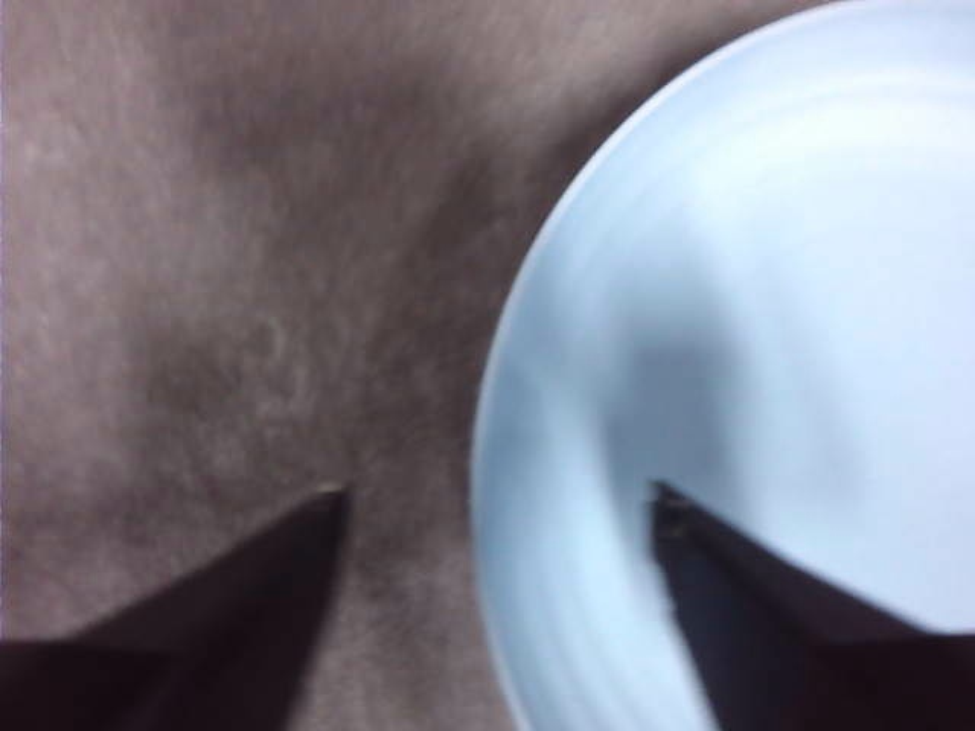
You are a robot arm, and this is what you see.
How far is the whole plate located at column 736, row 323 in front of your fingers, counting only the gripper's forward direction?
Approximately 1.6 inches.
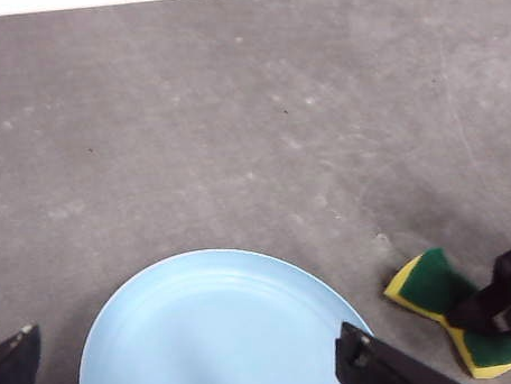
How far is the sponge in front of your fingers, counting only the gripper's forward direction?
Approximately 9.4 inches.
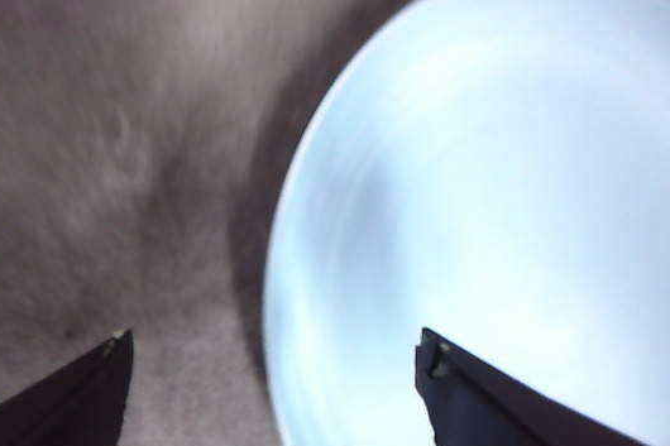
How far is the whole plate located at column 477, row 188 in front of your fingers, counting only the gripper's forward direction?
Approximately 1.9 inches.
